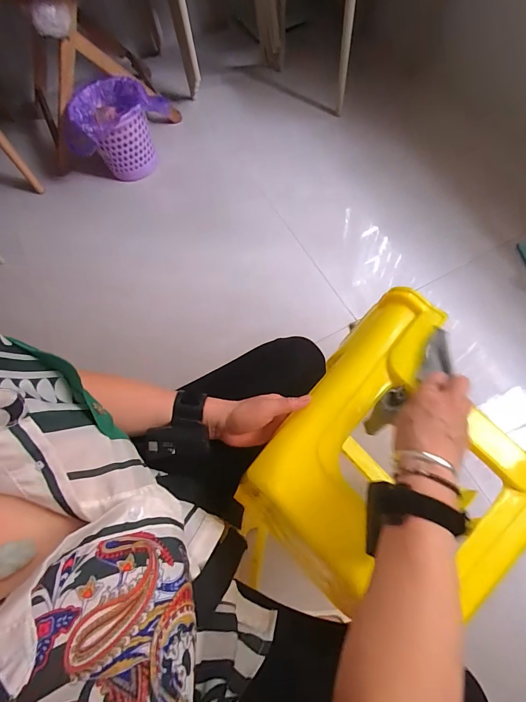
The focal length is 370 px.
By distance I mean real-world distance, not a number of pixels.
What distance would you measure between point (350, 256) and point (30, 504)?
1578 mm

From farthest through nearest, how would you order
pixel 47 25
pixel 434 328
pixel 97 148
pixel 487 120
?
pixel 487 120
pixel 97 148
pixel 47 25
pixel 434 328

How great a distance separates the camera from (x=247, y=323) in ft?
3.33

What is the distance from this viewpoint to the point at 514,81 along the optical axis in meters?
1.34

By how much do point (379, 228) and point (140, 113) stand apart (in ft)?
3.21

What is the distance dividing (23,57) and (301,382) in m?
1.47

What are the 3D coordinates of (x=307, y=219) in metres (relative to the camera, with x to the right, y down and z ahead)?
(0.191, -0.565, 1.574)

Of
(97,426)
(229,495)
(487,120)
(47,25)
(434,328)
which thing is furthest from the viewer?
(487,120)

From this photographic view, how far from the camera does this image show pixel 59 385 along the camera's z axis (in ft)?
0.97

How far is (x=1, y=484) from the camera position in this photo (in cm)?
20.9

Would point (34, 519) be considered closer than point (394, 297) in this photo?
Yes

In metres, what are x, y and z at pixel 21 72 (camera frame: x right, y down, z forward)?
(-0.824, -0.950, 1.250)

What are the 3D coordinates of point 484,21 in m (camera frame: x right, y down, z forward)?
(0.723, -1.078, 1.200)

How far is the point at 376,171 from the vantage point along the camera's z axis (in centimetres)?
139.6

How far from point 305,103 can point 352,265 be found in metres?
0.65

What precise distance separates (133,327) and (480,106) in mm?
1557

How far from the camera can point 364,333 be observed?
484 millimetres

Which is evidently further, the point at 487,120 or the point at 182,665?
the point at 487,120

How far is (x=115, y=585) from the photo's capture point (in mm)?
216

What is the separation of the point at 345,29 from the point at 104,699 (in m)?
1.56

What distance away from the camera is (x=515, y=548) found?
1.275ft

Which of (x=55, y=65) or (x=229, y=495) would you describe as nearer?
(x=229, y=495)

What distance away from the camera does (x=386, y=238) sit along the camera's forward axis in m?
1.56
